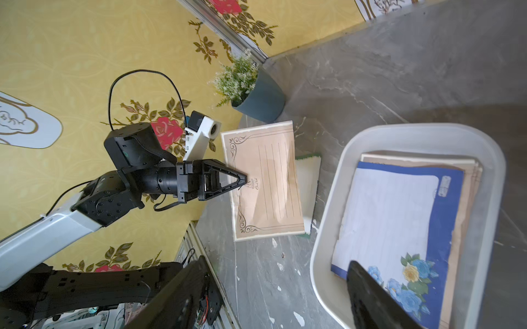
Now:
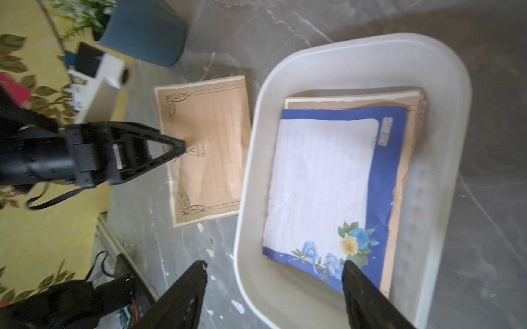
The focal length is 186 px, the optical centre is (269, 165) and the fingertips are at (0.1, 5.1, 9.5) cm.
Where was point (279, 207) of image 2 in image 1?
[349, 234]
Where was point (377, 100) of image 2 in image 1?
[438, 163]
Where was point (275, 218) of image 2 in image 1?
[345, 242]
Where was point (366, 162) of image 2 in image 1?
[428, 207]
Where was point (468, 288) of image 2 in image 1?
out of view
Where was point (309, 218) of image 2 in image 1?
[374, 246]
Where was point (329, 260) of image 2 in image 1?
[391, 284]
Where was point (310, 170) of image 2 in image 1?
[378, 208]
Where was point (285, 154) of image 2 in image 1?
[358, 194]
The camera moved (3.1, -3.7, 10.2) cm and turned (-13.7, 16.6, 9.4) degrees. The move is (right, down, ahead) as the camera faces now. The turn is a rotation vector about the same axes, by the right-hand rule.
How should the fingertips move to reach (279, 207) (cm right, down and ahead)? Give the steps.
Same point in image 1: (349, 234)
Lens distortion: small, but non-square pixels can throw off triangulation
Depth ≈ 22.3 cm
Right of the camera ≈ 1.3 cm
Down from the camera ≈ 4.7 cm
From the fingertips = (right, down, depth) - fingertips = (1.3, 4.7, 22.3) - (0.1, 5.1, 9.5) = (1.2, -0.4, 12.8) cm
Between the fingers? no
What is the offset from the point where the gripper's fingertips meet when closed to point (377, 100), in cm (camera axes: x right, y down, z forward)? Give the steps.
Same point in image 1: (438, 163)
Lens distortion: small
Without the rotation = (438, 163) rotated by (13.7, -16.6, -9.4) degrees = (358, 102)
Shift in x = 358 - 377 = -19 px
Pixels from centre = 358 - 269 = 89 px
Depth = (focal length × move right - pixels from centre × move ahead) / shift = (186 × 3.1 - 89 × 10.2) / (-19) = (576.6 - 907.8) / (-19) = -331.2 / (-19) = 17.4 cm
Right of the camera ≈ 10.1 cm
Down from the camera ≈ -5.7 cm
From the fingertips = (right, down, depth) - fingertips = (10.1, -5.7, 17.4) - (0.1, 5.1, 9.5) = (10.0, -10.8, 7.9) cm
Between the fingers? no
